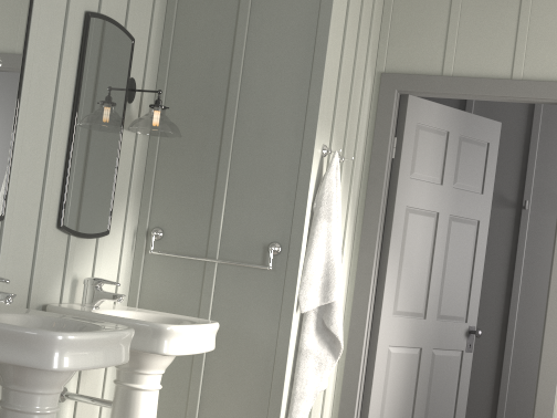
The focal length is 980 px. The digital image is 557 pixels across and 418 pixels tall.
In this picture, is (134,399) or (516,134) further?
(516,134)

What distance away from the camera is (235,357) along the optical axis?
4163mm

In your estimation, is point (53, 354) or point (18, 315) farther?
point (18, 315)

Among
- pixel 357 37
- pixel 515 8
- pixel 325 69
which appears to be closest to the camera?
pixel 325 69

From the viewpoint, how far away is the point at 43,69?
135 inches

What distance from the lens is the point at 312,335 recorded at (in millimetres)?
4229

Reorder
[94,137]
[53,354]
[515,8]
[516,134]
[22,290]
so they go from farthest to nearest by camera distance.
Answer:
[516,134]
[515,8]
[94,137]
[22,290]
[53,354]

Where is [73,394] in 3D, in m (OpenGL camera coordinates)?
(-0.81, -0.73, -3.78)

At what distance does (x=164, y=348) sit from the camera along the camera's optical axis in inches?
135

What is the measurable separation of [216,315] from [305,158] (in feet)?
2.54

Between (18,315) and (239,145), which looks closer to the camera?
(18,315)

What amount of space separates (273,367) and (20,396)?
1.47 meters

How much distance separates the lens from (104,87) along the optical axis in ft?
12.6

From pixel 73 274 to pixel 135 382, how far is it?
50 centimetres

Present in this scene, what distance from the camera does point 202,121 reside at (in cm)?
429

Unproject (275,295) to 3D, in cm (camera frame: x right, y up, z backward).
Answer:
(-1, -37, -414)

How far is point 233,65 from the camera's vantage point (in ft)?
14.0

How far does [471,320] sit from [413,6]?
1761 mm

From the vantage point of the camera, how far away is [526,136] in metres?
6.20

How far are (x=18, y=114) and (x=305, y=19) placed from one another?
4.78 feet

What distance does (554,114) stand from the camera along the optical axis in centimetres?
617

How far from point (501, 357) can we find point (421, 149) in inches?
64.2

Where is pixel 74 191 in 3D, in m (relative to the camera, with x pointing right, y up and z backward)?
(-0.78, 0.07, -3.70)
